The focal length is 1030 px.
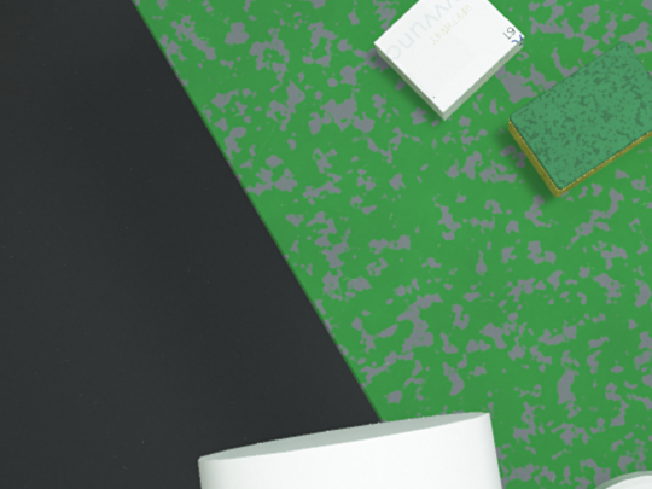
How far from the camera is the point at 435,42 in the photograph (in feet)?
2.38

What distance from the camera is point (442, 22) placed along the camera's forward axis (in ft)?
2.38

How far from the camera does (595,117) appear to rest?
0.69 metres

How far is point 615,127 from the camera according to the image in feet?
2.27

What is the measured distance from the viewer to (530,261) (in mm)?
725

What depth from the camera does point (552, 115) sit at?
69.8 cm

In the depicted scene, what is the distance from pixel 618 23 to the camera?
2.410ft

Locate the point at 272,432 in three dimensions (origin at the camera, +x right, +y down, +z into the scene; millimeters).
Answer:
(-74, 261, 1443)

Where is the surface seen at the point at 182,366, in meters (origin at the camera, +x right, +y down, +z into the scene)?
(-0.201, 0.172, 1.472)

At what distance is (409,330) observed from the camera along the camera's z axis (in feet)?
2.40

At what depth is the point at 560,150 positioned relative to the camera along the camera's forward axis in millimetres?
694

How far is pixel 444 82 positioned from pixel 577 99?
9.4cm

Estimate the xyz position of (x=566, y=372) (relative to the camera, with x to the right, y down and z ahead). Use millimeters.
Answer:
(168, 89, 713)

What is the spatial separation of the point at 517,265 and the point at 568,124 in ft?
0.35
